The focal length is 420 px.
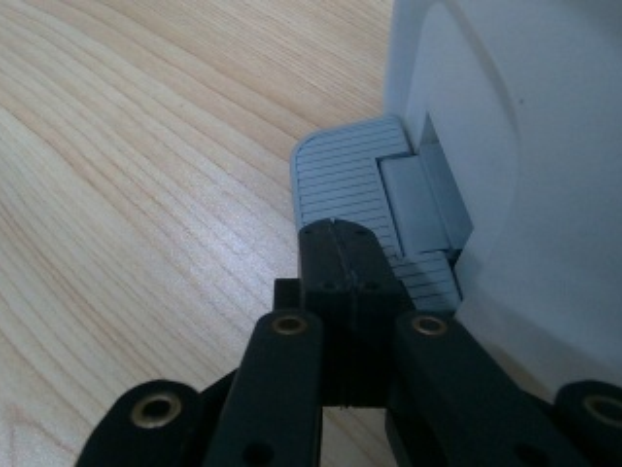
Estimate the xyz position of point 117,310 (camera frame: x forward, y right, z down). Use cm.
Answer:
(12.4, -5.8, 2.3)

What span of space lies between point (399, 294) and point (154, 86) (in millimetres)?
153

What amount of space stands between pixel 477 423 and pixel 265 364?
0.028 metres

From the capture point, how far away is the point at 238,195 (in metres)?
0.146

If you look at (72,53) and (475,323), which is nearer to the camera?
(475,323)

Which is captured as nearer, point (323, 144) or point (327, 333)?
point (327, 333)

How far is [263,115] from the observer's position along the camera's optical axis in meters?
0.168

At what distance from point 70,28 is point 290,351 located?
22.1 cm

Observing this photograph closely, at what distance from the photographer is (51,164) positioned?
156mm

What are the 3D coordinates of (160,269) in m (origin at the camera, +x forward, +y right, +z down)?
(0.131, -0.047, 0.011)

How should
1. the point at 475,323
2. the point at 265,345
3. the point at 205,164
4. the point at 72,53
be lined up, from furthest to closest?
1. the point at 72,53
2. the point at 205,164
3. the point at 475,323
4. the point at 265,345

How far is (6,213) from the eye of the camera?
14.4 centimetres

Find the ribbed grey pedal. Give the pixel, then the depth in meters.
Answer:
[352, 185], 0.115 meters

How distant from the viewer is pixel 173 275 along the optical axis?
0.130m

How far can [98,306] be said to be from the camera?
4.90 inches

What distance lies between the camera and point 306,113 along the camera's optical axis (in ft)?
0.552

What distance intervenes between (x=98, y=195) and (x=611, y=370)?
0.494 feet

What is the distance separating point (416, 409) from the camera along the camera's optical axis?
0.067 meters
